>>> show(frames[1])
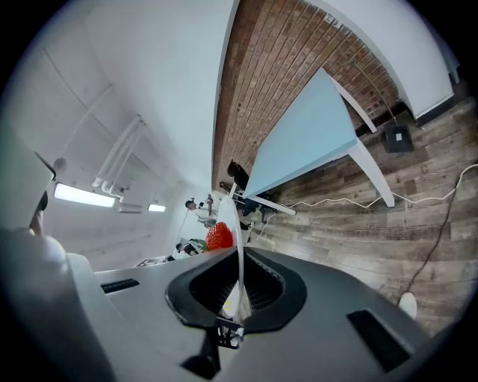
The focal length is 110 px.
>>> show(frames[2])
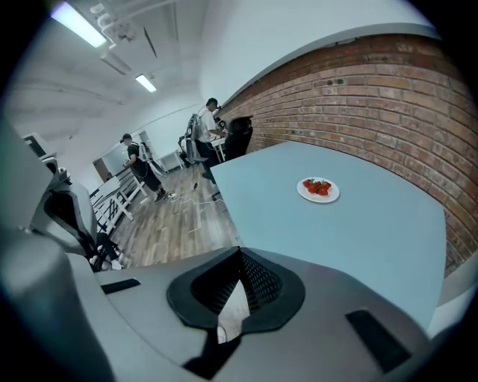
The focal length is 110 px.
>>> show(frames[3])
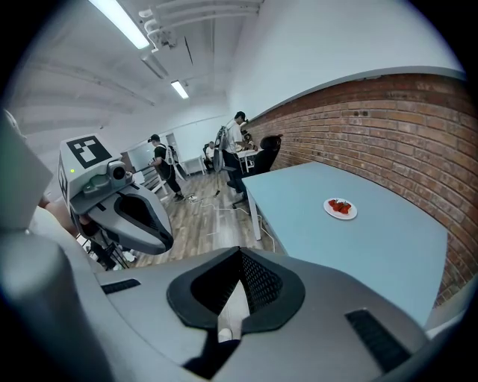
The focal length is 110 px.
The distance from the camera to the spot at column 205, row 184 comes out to 3.3 m.
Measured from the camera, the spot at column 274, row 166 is 2.0 m away.
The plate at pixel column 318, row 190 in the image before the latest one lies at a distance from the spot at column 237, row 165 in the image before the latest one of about 0.5 m.
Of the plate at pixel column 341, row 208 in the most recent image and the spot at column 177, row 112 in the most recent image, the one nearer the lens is the plate at pixel column 341, row 208 in the most recent image.
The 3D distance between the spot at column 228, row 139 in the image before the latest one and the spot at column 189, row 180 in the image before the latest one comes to 2.2 m.
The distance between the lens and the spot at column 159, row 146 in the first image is 2.2 m.
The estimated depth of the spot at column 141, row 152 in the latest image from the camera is 3.6 m.
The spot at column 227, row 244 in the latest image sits 1.2 m from the camera.
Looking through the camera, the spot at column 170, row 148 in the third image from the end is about 2.2 m away.
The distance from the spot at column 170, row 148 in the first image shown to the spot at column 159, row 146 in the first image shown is 0.4 m.
